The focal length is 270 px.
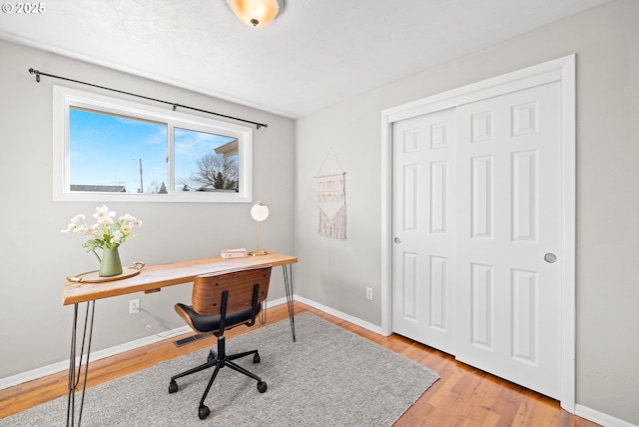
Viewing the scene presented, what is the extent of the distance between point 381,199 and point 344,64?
1264 mm

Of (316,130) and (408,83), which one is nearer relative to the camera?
(408,83)

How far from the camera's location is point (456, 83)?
2.23 meters

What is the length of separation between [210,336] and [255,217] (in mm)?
1251

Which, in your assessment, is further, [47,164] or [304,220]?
[304,220]

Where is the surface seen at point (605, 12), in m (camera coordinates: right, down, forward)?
(1.67, -1.17, 1.60)

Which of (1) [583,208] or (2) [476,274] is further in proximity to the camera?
(2) [476,274]

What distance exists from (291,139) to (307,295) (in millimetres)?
2109

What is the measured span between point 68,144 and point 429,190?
3077 mm

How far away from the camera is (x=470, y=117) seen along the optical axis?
215cm

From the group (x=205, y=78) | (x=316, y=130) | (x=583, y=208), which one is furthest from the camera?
(x=316, y=130)

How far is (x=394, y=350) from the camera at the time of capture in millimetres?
2436

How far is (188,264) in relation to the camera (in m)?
2.41

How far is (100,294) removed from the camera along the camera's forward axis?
161 centimetres

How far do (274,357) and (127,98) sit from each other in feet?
8.58

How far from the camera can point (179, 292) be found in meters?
2.79

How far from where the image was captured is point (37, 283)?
207 cm

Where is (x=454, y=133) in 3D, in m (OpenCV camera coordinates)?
(1.13, -0.66, 2.27)

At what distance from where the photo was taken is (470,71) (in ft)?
7.06

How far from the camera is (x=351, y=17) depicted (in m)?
1.72

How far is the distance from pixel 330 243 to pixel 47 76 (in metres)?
2.88

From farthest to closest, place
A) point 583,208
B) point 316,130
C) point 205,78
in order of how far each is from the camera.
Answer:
point 316,130
point 205,78
point 583,208

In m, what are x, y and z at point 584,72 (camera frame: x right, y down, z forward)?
(1.61, -0.85, 1.66)
